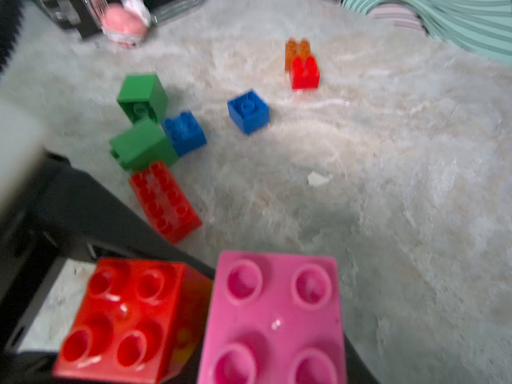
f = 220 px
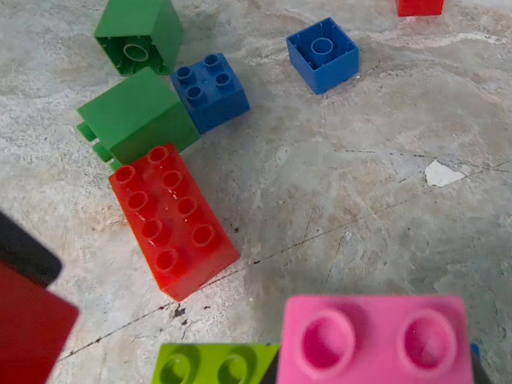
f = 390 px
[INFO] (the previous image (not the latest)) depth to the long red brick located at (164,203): 18.4 centimeters
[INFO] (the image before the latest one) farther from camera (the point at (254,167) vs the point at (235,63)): the point at (235,63)
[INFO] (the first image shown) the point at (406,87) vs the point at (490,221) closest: the point at (490,221)
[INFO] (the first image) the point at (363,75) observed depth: 27.8 centimeters
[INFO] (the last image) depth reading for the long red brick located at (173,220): 20.1 centimeters
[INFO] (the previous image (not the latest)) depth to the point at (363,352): 14.2 centimeters
